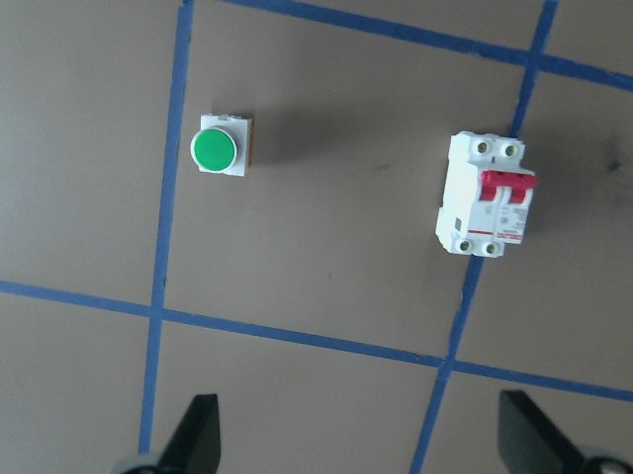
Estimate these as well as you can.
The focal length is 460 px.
Seen from the camera, the surface at <72, 389> lies further off than the button at <224, 149> by about 11.7 cm.
The surface at <72, 389> and the brown table at <326, 277> are 23.9 cm apart.
The surface at <612, 335> is at a depth of 36.7 cm.
Of the two, the brown table at <326, 277> and the white circuit breaker at <489, 208>, the one nearest the camera is the white circuit breaker.
Seen from the camera, the surface at <311, 136> lies at a depth of 32.9 cm.
The photo places the surface at <404, 163> at a depth of 33.3 cm.
The photo places the surface at <195, 328> at a depth of 37.0 cm.
